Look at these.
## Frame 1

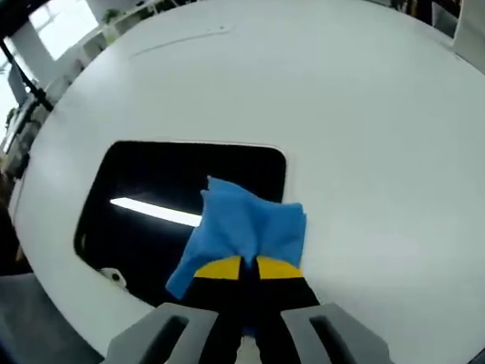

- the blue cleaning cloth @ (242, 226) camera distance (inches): 5
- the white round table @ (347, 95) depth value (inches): 7
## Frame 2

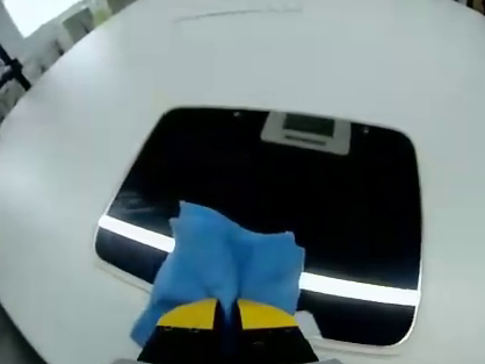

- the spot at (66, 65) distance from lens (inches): 19
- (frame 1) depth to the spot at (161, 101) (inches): 9
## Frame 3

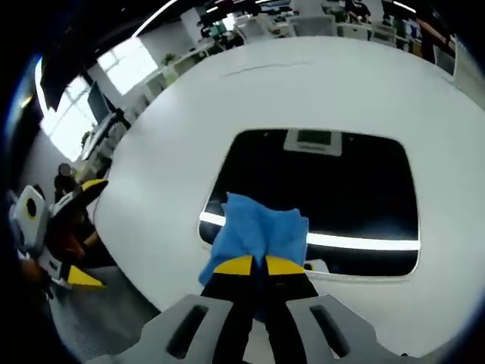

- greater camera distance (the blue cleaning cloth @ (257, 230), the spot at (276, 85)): spot at (276, 85)
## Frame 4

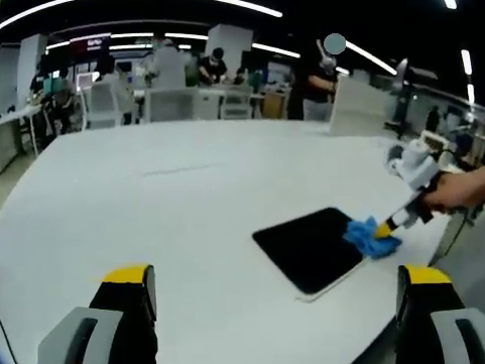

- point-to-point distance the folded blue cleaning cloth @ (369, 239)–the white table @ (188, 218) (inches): 14
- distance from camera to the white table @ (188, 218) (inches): 16
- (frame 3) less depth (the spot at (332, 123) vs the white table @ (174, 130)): spot at (332, 123)
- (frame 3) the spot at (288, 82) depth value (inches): 11
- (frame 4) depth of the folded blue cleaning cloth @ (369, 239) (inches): 14
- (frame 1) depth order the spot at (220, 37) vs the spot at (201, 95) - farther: spot at (220, 37)
